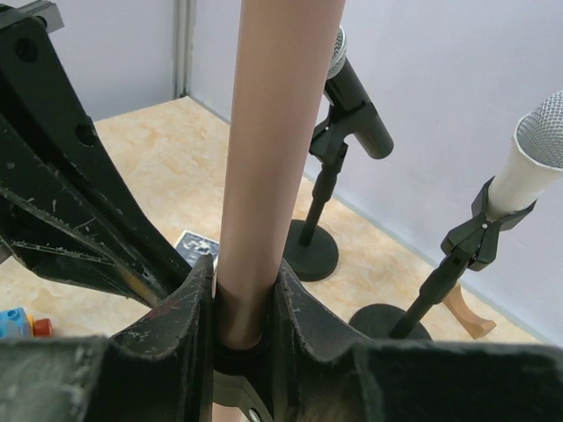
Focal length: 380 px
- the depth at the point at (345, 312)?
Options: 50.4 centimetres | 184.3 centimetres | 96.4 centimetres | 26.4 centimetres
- 50.4 centimetres
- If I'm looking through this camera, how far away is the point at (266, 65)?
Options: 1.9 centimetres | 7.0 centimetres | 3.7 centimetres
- 7.0 centimetres
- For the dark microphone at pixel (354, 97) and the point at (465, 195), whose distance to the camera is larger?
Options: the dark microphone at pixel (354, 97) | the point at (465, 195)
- the point at (465, 195)
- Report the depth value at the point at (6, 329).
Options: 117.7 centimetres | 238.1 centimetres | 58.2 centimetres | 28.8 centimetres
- 28.8 centimetres
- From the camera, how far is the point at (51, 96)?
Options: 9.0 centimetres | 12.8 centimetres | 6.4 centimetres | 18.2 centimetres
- 12.8 centimetres
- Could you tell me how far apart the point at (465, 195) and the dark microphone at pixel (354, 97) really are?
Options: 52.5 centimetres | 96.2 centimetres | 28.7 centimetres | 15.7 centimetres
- 28.7 centimetres
